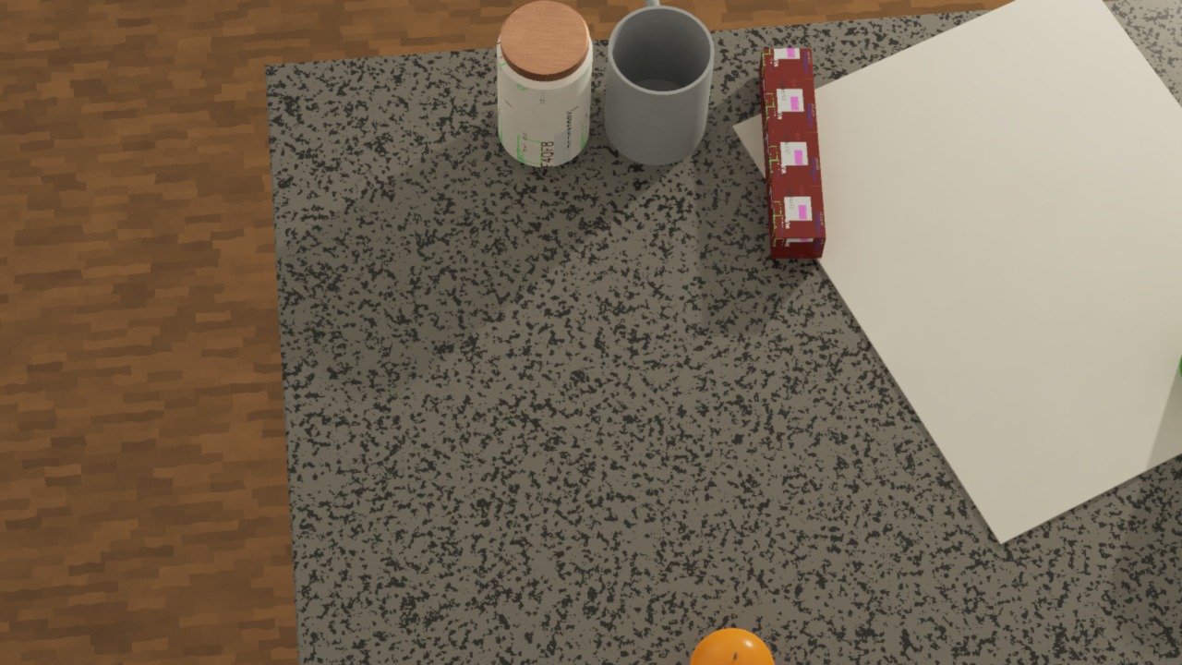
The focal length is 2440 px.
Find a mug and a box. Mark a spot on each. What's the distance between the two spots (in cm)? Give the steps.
Mug: pixel (657, 65), depth ≈ 208.6 cm
Box: pixel (791, 154), depth ≈ 203.5 cm
Difference in the image plane ≈ 13.6 cm
Depth difference = 208.6 - 203.5 = 5.1 cm
Straight-line distance = sqrt(difference in the image plane^2 + depth difference^2) = sqrt(13.6^2 + 5.1^2) = 14.5 cm
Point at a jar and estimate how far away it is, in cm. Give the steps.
Location: (544, 83)
Opposite edges: (498, 83), (590, 83)
Size in the image = 590 - 498 = 92 px
Real size ≈ 7.5 cm
Distance = focal length * real size / size in the image = 2440 * 7.5 / 92 = 198.9 cm
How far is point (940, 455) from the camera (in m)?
1.955
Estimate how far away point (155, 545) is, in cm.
278.6
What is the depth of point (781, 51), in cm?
208.1
